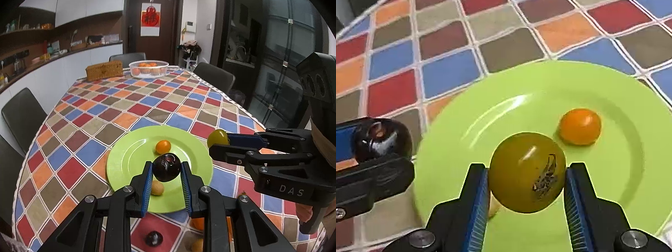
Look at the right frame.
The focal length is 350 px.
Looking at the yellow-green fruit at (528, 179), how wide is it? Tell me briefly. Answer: Looks like 1.0 in.
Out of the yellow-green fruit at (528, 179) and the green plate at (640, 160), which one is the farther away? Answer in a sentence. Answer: It would be the green plate.
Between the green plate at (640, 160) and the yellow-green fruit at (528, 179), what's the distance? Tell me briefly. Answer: Roughly 6.9 in.
